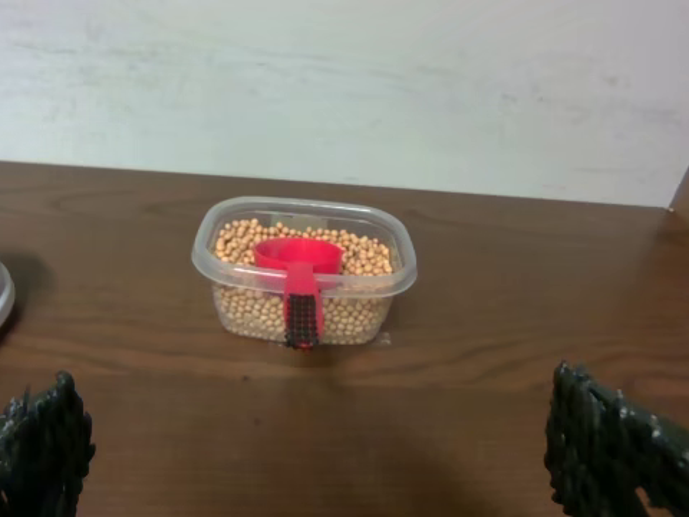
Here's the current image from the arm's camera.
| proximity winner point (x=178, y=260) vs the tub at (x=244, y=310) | The tub at (x=244, y=310). |
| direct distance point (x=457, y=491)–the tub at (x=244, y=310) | 0.173 meters. |
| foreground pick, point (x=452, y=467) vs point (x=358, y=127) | Point (x=452, y=467). |
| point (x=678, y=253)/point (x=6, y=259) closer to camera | Point (x=6, y=259). |
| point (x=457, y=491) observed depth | 0.268 meters. |
